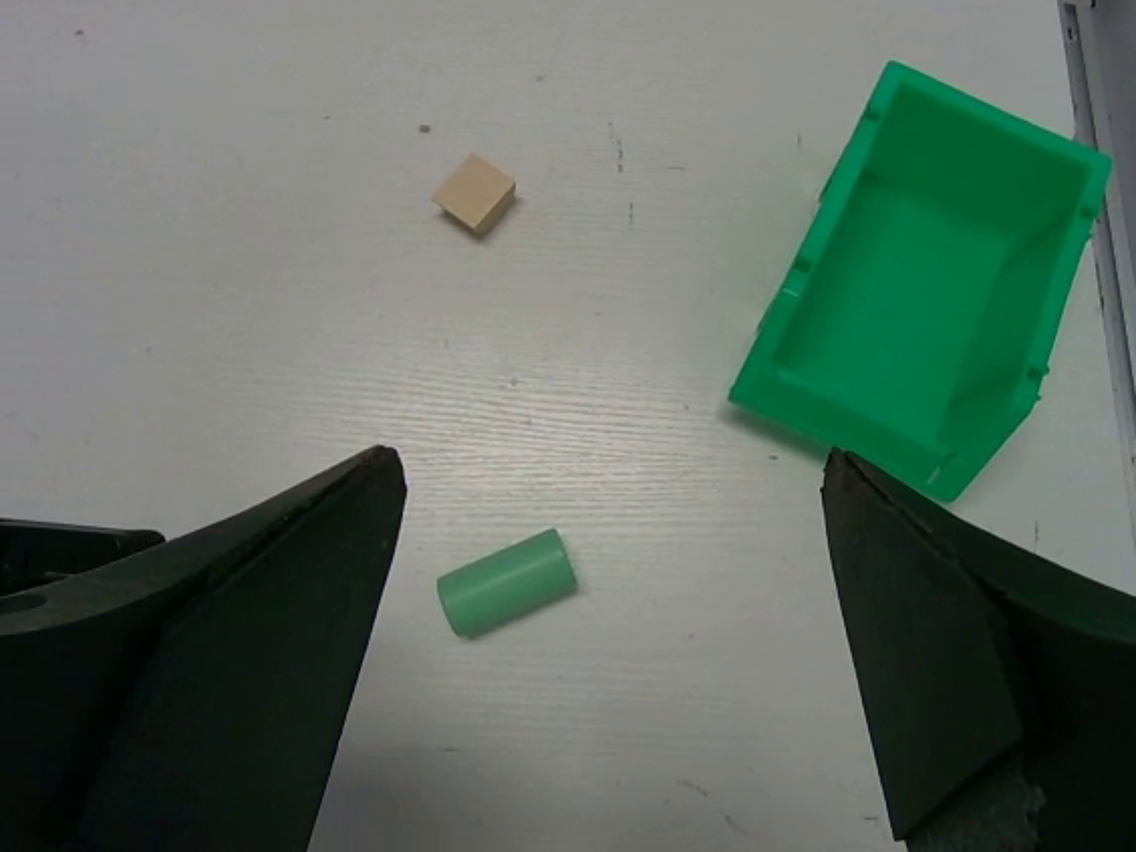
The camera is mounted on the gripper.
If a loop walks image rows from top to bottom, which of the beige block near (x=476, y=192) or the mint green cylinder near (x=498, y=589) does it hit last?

the mint green cylinder

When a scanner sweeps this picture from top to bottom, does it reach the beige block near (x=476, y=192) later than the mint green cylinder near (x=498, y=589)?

no

